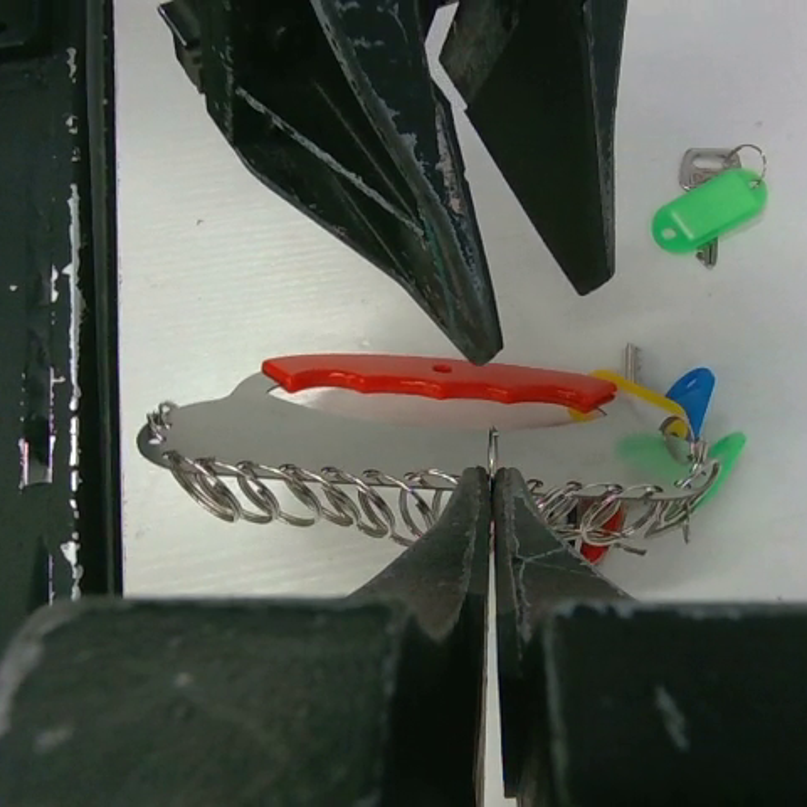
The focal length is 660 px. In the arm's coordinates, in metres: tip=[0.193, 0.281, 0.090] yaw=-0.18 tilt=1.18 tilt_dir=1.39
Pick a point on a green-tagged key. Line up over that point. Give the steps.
Green-tagged key: at (732, 197)
Going straight down, the gripper lands at: (492, 521)
Offset right in the picture: about 0.093 m
Offset up in the picture: about 0.124 m
Picture right, in the arm's axes = (cos(yaw), sin(yaw)) = (cos(-0.18), sin(-0.18)) = (0.984, -0.179)
Picture up, in the arm's axes = (-sin(yaw), cos(yaw)) = (0.179, 0.984)
Move = offset right * picture right + offset up * picture up = 0.093 * (0.984, -0.179) + 0.124 * (0.179, 0.984) = (0.114, 0.105) m
New position = tip + move = (0.193, 0.281) + (0.114, 0.105) = (0.307, 0.386) m
Length of the move = sqrt(0.114^2 + 0.105^2) = 0.155 m
Already lined up (within 0.02 m)? 0.155 >= 0.02, so no
